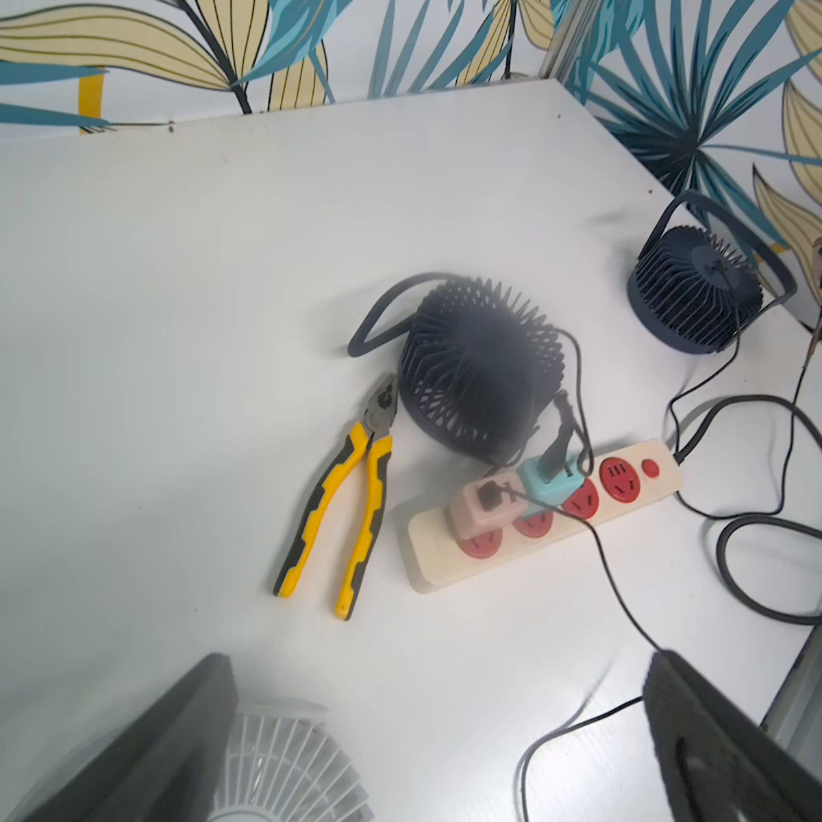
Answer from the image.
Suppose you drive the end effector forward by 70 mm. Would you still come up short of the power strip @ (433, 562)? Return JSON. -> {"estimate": true}
